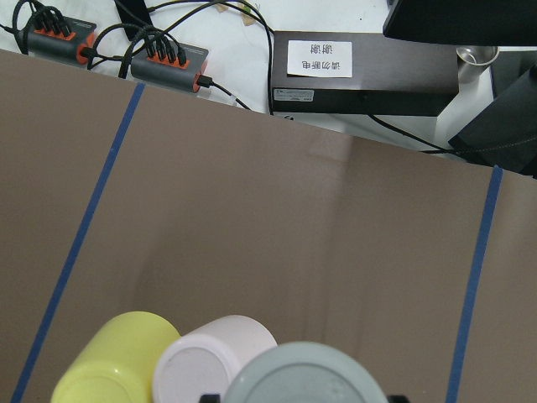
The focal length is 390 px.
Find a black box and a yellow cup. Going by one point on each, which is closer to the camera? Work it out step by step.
Black box: at (401, 77), depth ≈ 47.2 cm
Yellow cup: at (112, 369), depth ≈ 22.5 cm
Compare the depths: 22.5 < 47.2
Closer to the camera: yellow cup
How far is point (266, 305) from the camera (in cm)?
38.6
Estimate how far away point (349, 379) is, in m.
0.127
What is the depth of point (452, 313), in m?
0.378
